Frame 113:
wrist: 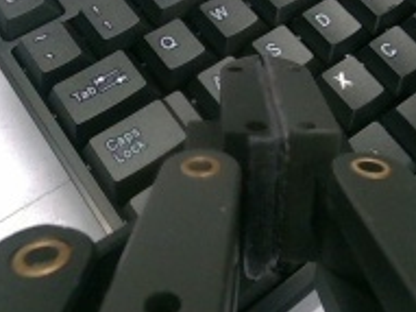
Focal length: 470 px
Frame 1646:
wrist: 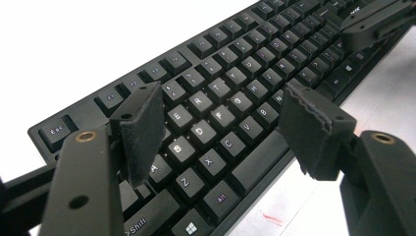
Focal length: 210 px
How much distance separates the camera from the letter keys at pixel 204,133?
Around 145 mm.

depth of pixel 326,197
Around 151 mm.

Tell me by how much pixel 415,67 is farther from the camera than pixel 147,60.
Around 41 mm.

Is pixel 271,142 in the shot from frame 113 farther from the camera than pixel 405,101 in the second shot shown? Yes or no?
No.

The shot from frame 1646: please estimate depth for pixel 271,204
Around 144 mm.

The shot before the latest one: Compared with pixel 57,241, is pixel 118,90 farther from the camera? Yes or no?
Yes.

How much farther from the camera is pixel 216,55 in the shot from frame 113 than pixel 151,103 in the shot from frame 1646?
43 mm.

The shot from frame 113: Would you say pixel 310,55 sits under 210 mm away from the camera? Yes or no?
Yes.

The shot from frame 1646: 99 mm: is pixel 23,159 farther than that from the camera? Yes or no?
Yes.

